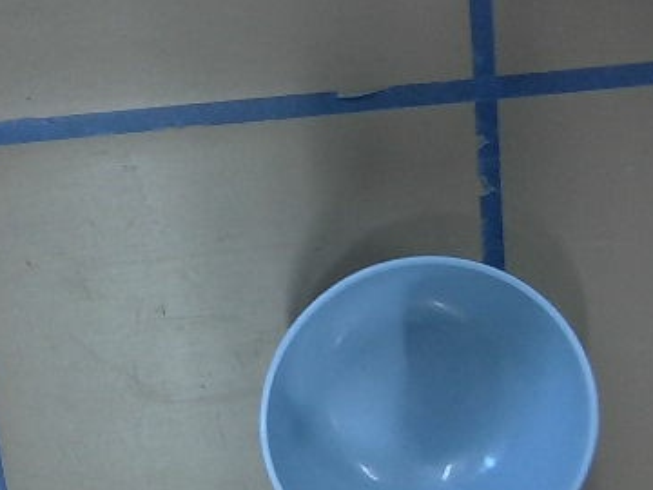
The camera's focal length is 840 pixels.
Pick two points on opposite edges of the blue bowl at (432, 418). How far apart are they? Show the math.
Real size ≈ 13.4 cm
Edges: (262, 417), (597, 417)
Apparent size = 597 - 262 = 335 px
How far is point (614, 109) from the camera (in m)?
0.367
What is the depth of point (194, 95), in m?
0.366
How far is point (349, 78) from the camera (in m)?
0.365
